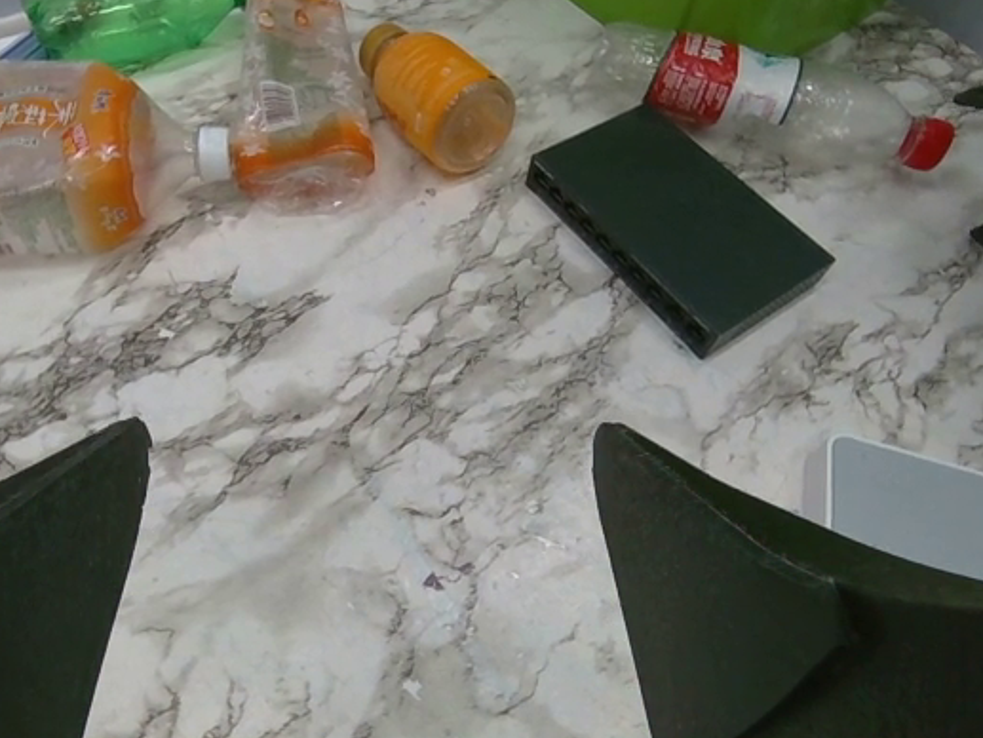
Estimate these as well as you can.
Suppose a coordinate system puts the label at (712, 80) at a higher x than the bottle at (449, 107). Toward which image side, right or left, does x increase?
right
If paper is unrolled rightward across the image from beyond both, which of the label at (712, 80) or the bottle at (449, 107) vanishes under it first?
the bottle
